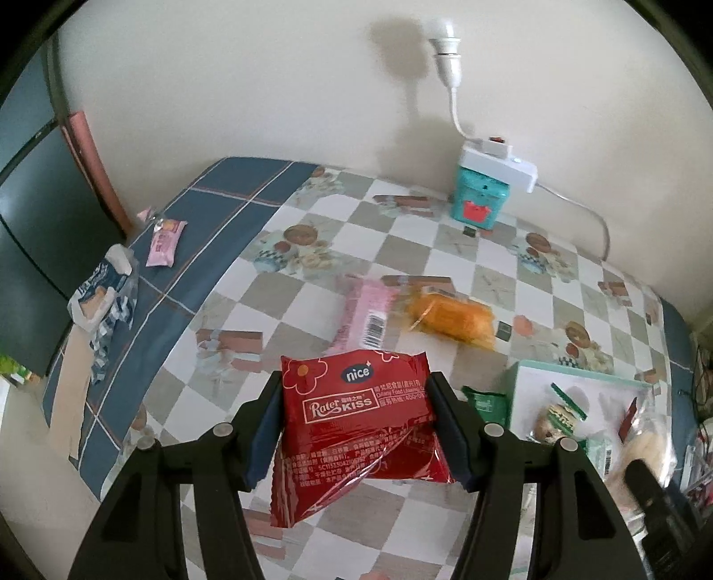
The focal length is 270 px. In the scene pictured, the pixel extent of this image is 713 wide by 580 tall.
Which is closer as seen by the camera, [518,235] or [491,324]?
[491,324]

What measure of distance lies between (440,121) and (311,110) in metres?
0.23

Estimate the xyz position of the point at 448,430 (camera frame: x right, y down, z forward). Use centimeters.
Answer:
(3.1, 4.2, 8.2)

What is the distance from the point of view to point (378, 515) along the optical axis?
19.9cm

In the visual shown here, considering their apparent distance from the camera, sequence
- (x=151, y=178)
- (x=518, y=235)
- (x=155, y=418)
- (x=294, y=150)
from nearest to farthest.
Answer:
(x=155, y=418)
(x=518, y=235)
(x=294, y=150)
(x=151, y=178)

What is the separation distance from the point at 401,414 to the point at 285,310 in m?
0.24

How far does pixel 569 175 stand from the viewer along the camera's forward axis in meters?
0.30

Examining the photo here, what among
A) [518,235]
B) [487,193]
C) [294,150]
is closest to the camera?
[487,193]

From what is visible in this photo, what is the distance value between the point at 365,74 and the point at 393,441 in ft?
1.54

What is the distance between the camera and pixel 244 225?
398 mm

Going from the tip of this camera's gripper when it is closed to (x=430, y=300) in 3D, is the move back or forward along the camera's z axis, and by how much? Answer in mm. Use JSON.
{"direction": "forward", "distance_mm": 141}

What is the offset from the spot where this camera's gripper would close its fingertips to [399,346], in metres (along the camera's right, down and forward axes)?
(0.048, 0.008, 0.161)

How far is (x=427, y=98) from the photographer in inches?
12.45

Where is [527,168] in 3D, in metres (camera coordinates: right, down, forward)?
(0.242, -0.196, 0.295)

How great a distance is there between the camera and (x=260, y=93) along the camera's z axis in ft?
1.27

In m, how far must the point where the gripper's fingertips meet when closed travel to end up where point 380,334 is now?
0.14

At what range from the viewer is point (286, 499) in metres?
0.08

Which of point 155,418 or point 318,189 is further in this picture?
point 318,189

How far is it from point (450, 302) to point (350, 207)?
239 mm

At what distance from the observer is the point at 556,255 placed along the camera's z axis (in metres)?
0.37

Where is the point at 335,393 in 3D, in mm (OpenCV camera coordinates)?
(-8, 32, 97)

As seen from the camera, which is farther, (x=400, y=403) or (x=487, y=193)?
(x=487, y=193)

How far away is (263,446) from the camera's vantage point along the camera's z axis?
0.244 ft

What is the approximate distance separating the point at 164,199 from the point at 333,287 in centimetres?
89.9

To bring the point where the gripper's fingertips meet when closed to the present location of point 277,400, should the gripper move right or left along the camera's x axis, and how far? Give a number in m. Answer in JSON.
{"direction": "left", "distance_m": 0.028}

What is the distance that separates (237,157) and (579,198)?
71.1cm

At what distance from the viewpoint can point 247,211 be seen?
1.369ft
